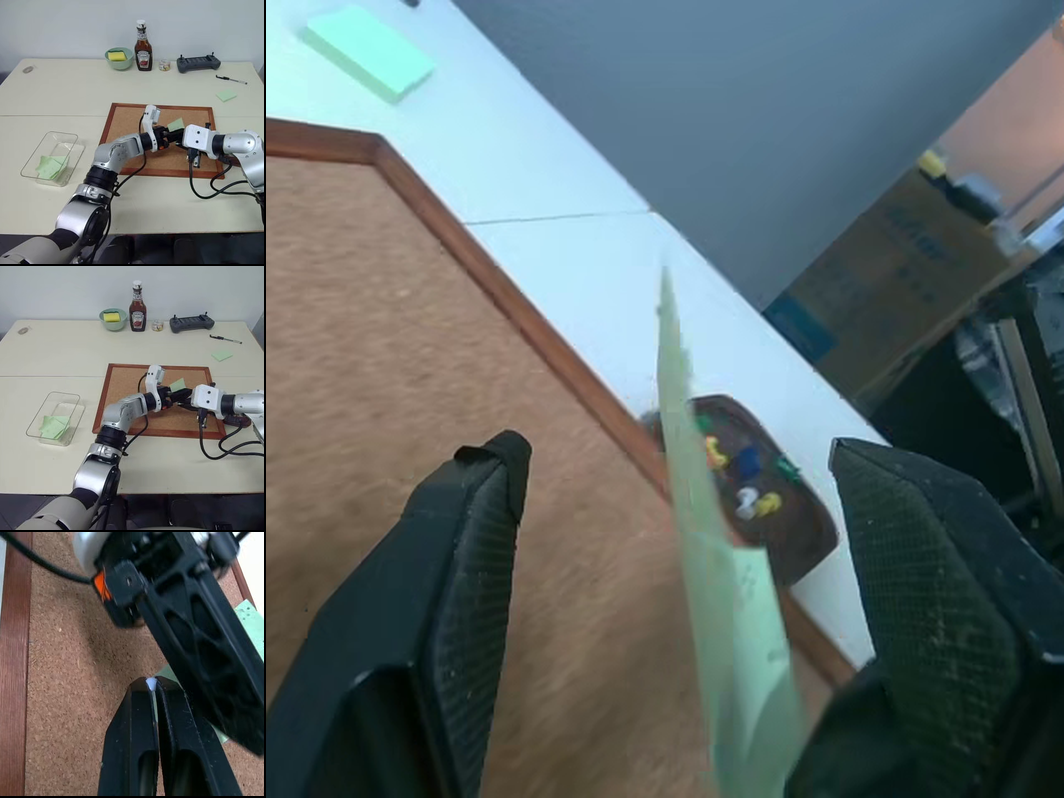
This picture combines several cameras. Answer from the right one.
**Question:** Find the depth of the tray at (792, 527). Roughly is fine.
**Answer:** ~284 millimeters

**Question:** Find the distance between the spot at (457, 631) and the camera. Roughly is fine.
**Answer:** ~66 millimeters

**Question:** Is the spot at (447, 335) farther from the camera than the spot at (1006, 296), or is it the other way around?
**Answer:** the spot at (447, 335)

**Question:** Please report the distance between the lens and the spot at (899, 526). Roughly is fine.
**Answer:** ~85 millimeters

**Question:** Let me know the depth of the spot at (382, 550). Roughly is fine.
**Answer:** ~70 millimeters

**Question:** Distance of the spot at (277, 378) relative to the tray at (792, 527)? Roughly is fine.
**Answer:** ~210 millimeters

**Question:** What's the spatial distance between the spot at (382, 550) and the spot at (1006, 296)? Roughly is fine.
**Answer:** ~117 millimeters

